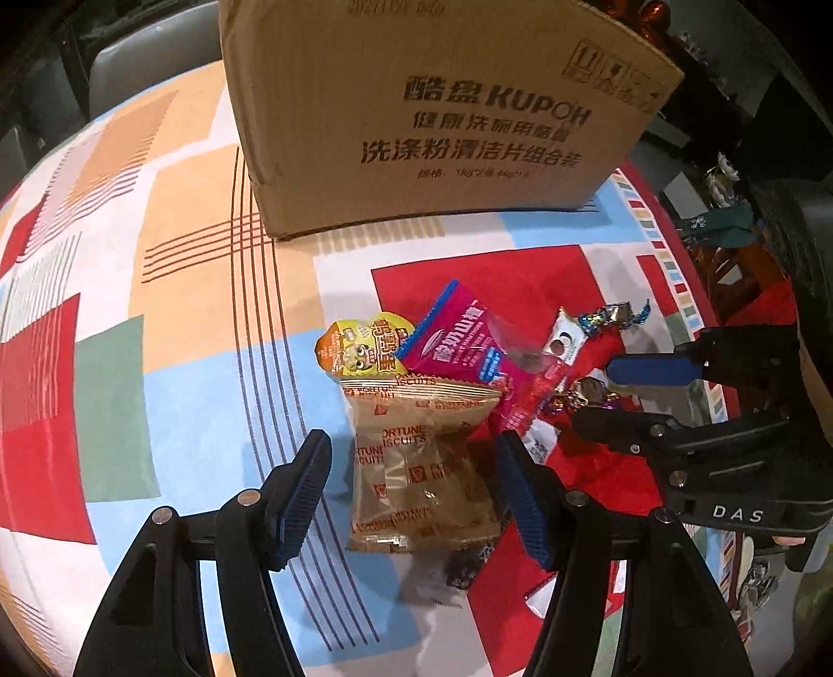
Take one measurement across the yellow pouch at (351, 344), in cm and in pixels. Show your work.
True size ≈ 3.8 cm
Edge pixels: (316, 344), (400, 345)
Apparent size = √((400 − 316)² + (345 − 344)²) = 84 px
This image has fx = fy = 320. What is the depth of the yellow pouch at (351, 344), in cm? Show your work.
Distance = focal length × true size ÷ apparent size = 320 × 3.8 ÷ 84 = 14.5 cm
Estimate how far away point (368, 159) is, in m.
0.128
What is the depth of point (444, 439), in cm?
12.3
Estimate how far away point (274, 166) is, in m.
0.113
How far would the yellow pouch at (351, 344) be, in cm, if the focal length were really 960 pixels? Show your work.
Distance = focal length × true size ÷ apparent size = 960 × 3.8 ÷ 84 = 43.4 cm
